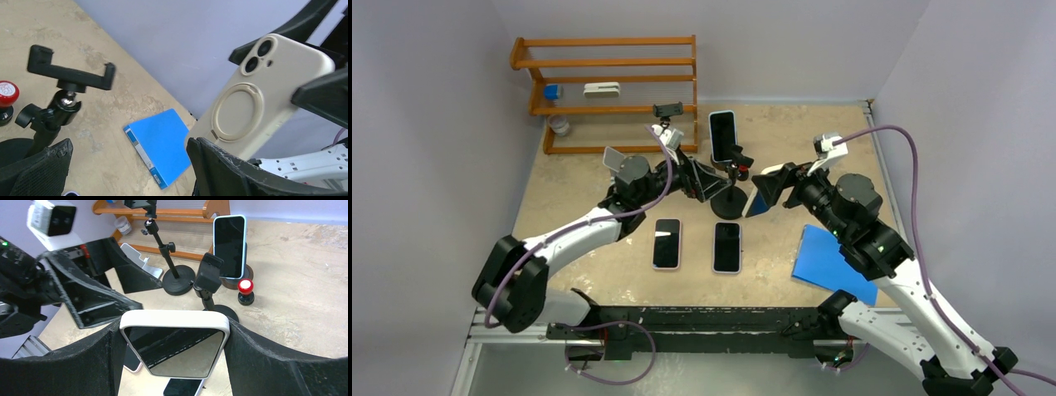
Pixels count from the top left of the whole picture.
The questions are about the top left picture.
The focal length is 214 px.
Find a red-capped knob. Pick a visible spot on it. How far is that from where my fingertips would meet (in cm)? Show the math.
Where the fingertips would meet: pixel (135, 142), depth ~ 14.8 cm
Red-capped knob: pixel (3, 101), depth ~ 29.4 cm
Forward = object depth - fingertip depth = 29.4 - 14.8 = 14.6 cm
Right of the fingertips ~ -19.3 cm
Down from the fingertips ~ -3.3 cm
Straight-line distance = sqrt(forward**2 + right**2 + down**2) = sqrt(14.6**2 + (-19.3)**2 + (-3.3)**2) = 24.4 cm
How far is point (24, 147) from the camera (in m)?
0.329
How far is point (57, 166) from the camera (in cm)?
12.3
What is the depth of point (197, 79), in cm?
71.0
